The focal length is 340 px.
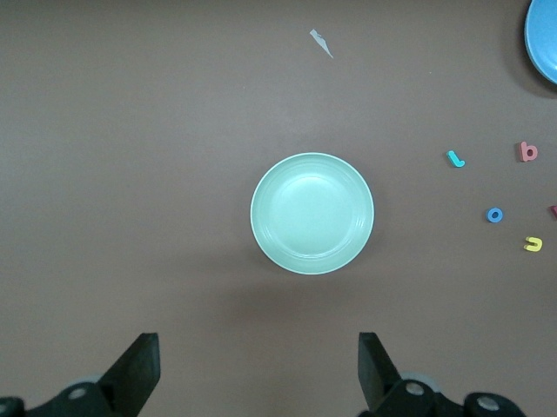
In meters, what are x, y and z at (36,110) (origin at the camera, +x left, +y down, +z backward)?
(0.402, -0.167, -0.548)

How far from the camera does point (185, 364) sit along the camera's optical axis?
1.953 ft

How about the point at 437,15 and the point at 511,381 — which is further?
the point at 511,381

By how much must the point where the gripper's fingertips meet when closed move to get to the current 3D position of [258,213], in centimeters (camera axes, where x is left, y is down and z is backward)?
(2.7, -6.1, -38.5)

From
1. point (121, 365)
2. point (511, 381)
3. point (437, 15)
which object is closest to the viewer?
point (121, 365)

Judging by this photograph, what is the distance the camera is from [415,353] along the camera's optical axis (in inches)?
23.32

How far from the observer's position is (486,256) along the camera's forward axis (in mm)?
573

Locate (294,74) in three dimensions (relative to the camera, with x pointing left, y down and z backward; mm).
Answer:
(-21, -223, -541)

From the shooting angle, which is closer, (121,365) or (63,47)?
(121,365)

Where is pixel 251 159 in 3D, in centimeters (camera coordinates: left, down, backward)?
(4.8, -8.7, -55.7)

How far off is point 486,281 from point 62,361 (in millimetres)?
760

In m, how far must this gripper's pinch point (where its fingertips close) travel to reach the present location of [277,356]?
0.47

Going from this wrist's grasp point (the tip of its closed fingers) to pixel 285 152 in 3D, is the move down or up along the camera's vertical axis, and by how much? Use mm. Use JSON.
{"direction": "up", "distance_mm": 161}

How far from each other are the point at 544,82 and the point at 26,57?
32.96 inches

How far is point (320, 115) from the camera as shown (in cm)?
54.9

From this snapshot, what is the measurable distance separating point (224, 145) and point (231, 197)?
87mm

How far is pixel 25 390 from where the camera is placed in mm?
601

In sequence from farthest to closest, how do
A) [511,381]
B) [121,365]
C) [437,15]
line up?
[511,381]
[437,15]
[121,365]

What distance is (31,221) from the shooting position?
568 millimetres

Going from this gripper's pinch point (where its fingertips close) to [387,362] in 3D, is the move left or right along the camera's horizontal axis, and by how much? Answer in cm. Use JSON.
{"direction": "right", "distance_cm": 4.9}

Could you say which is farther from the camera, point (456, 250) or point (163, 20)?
point (456, 250)

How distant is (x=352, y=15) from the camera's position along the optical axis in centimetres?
53.1

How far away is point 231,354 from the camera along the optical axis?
0.59 m

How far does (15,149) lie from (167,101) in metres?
0.27

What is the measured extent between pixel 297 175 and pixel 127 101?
0.30 m

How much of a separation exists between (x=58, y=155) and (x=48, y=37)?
187 millimetres

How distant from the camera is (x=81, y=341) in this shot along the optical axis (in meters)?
0.59
